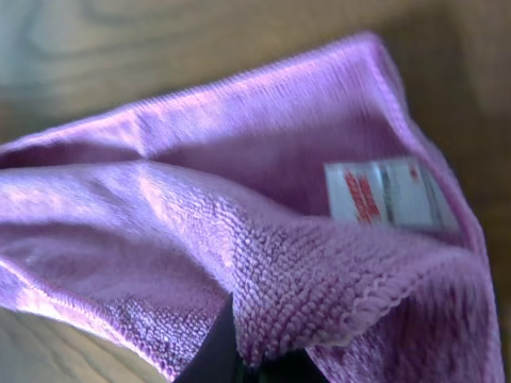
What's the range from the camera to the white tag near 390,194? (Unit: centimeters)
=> 10.5 centimeters
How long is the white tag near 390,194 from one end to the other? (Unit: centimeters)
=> 3.4 centimeters
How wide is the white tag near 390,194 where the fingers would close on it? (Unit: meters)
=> 0.020 meters
